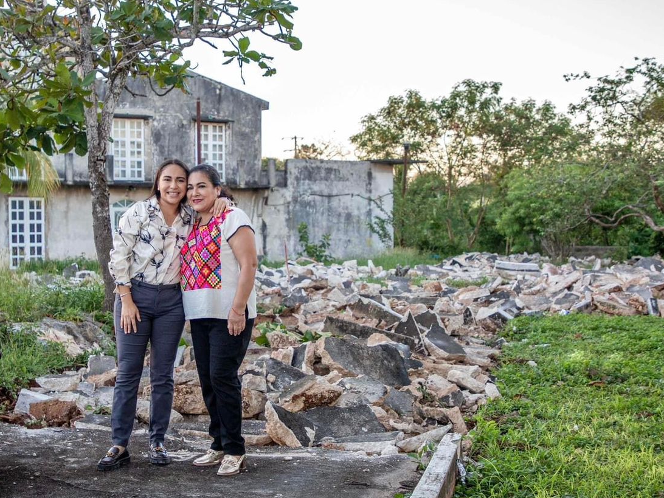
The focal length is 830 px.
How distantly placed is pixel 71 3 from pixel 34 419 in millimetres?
4665

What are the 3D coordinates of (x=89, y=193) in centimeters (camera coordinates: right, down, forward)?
(-734, -167, 2468)

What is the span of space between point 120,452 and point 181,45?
16.3 ft

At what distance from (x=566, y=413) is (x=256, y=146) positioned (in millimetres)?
20645

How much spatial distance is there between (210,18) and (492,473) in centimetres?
537

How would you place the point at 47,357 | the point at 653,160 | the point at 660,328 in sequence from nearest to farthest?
the point at 47,357, the point at 660,328, the point at 653,160

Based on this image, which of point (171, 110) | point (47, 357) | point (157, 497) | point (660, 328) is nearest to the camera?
point (157, 497)

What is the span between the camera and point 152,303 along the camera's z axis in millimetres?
4872

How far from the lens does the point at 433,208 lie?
3046 centimetres

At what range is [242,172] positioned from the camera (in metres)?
26.5

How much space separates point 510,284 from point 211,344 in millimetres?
12108

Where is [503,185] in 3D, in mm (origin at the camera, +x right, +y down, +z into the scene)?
(6513, -2443, 31935)

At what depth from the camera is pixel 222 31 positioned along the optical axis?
27.9ft

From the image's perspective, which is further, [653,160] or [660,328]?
[653,160]

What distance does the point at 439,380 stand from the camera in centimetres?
775

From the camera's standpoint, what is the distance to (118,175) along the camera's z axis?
24725 mm

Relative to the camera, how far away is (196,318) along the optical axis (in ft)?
15.8

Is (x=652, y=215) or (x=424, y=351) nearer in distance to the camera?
(x=424, y=351)

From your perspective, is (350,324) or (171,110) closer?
(350,324)

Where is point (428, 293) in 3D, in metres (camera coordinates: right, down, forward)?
(1.67, 0.77, 14.43)

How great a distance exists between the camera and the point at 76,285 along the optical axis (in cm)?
1153

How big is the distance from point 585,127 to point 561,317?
34.9 ft

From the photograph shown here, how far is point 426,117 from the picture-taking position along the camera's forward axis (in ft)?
114
